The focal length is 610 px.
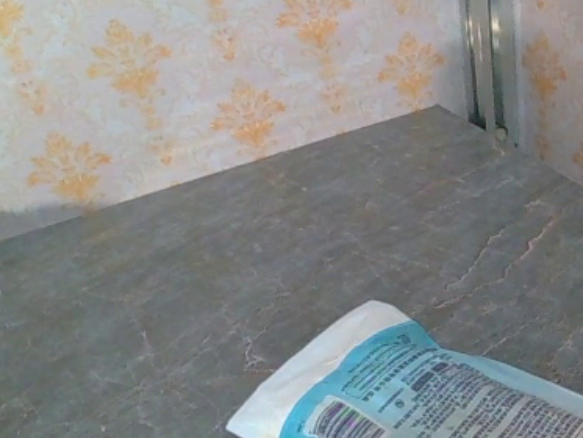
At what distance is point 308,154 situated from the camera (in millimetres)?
503

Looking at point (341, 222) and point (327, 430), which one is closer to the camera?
point (327, 430)

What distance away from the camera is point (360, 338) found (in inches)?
10.44

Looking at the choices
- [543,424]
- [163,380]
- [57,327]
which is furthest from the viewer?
[57,327]

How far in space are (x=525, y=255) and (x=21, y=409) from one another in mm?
266

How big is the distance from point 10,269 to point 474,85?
0.392m

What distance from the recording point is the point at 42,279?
41.9 centimetres

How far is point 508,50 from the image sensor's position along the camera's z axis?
0.499 metres

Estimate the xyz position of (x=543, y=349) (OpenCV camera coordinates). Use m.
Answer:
(0.109, 0.056, 0.251)

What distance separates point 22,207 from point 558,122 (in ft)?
1.374

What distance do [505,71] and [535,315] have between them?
0.298 metres

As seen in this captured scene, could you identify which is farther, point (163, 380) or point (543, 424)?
point (163, 380)

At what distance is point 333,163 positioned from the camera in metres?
0.476

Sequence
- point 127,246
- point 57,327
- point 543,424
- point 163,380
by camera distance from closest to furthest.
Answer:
1. point 543,424
2. point 163,380
3. point 57,327
4. point 127,246

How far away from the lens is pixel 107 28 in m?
0.459

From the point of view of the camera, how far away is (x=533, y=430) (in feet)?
0.667

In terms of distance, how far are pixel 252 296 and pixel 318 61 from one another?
236mm

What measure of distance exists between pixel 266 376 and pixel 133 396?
0.064 metres

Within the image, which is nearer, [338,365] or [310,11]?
[338,365]

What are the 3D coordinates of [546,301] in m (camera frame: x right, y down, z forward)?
(0.122, 0.039, 0.278)

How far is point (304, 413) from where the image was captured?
9.14 inches

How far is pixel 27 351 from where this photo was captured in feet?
1.140

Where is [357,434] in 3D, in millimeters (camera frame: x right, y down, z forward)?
(24, 79, 216)
